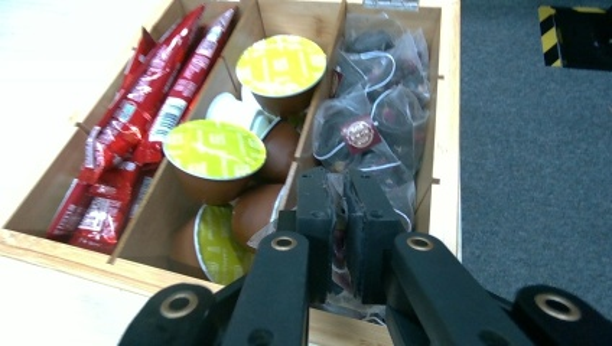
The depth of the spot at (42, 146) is 289 mm.
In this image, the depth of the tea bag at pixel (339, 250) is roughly 96 mm.
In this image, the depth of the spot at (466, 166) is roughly 1162 mm.
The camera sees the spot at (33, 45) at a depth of 372 mm.
